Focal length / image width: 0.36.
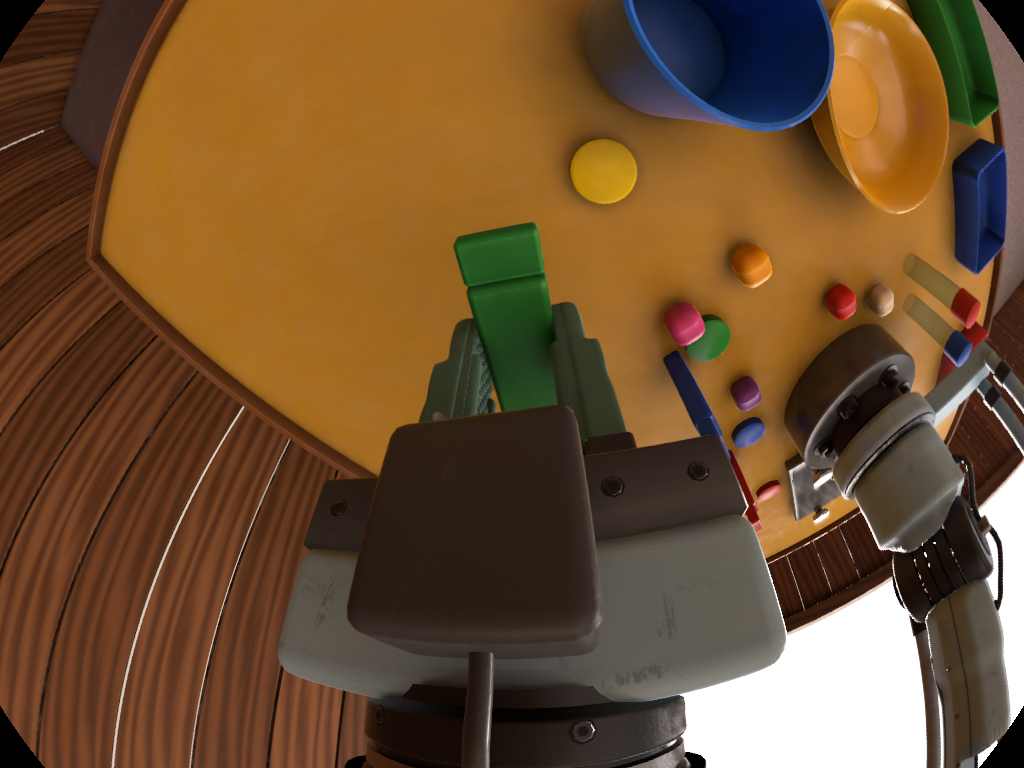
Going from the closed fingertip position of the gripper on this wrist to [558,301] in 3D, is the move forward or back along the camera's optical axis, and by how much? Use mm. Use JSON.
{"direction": "forward", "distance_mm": 67}

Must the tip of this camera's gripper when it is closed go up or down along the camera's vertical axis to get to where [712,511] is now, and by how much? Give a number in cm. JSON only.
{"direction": "down", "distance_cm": 4.4}

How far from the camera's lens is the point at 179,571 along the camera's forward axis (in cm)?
50.7

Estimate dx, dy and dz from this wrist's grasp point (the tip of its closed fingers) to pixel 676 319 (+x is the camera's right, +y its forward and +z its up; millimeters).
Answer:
(99, 53, 20)

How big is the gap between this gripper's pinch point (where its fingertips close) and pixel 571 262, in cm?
7.9

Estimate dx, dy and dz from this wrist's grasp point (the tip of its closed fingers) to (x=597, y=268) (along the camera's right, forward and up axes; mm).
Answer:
(48, 52, 50)

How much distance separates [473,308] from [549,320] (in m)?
0.029

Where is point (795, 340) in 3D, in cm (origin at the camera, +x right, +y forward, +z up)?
(23.5, 23.7, 3.6)

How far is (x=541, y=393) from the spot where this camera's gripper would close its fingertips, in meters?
0.026

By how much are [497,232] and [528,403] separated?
3.03 inches

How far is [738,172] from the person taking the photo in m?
0.161

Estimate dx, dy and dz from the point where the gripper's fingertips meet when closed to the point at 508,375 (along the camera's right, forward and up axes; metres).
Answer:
(-0.005, -0.004, -0.017)

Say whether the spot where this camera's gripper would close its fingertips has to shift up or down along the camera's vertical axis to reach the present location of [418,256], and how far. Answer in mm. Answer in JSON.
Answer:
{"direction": "up", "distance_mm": 56}

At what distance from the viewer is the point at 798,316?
0.223 metres

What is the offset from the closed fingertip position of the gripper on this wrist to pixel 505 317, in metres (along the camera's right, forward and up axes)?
(-0.006, -0.022, 0.005)

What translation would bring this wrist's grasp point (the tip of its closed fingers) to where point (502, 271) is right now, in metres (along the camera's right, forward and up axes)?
(-0.007, -0.032, 0.020)

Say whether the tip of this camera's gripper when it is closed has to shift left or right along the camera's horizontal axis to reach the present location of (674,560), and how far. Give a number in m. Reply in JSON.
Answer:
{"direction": "right", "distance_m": 0.024}

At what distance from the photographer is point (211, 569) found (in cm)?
57.9

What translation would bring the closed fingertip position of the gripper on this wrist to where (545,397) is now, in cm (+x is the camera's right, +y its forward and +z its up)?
(1.1, 0.4, -2.6)

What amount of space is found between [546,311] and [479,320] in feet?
0.083
